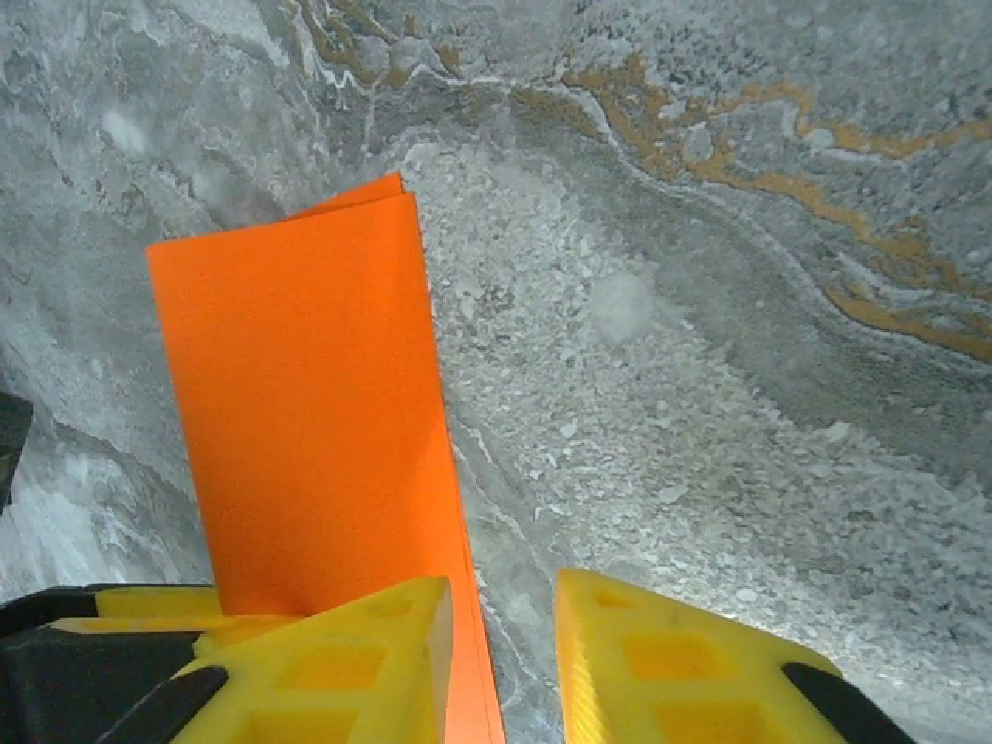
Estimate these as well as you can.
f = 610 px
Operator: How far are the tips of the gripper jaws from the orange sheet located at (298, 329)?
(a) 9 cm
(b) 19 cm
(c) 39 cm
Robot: (a)
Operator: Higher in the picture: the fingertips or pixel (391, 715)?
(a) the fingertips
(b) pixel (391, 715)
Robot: (a)
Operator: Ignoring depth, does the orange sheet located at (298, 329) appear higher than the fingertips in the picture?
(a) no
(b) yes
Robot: (b)
